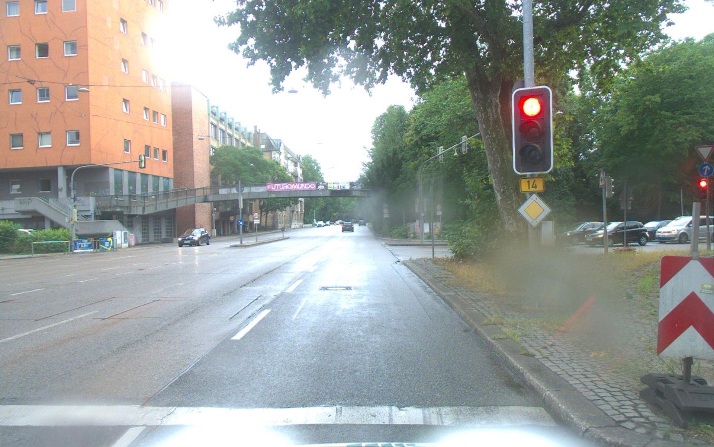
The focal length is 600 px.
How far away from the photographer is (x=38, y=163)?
55.8 metres

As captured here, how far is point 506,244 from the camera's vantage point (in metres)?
22.1

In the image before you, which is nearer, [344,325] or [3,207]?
[344,325]

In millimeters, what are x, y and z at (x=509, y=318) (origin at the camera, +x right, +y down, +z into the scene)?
(2101, 1344, 8624)

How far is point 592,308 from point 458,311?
218cm

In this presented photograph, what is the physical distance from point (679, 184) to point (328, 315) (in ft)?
190

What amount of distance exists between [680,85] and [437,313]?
5595 cm

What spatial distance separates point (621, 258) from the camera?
71.0 ft

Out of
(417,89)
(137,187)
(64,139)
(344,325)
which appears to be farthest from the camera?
(137,187)

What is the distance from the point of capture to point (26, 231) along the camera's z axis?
4813 cm

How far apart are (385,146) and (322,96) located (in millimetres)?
46606

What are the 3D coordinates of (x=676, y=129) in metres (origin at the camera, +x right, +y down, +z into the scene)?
(28.30, -7.77, 54.21)

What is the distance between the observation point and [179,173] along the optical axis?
77.6m

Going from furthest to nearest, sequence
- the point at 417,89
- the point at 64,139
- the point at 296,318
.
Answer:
the point at 64,139 > the point at 417,89 > the point at 296,318

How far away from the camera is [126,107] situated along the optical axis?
62.6 metres

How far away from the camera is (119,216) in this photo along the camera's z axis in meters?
59.9

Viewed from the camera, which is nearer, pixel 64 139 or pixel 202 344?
pixel 202 344

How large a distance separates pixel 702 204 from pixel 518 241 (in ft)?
170

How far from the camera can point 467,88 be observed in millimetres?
22905

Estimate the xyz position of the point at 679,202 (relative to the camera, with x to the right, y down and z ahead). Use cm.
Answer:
(3229, -173, 6122)

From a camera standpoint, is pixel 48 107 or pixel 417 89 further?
pixel 48 107

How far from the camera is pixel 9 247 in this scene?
43845 millimetres

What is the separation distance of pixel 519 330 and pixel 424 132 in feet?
169
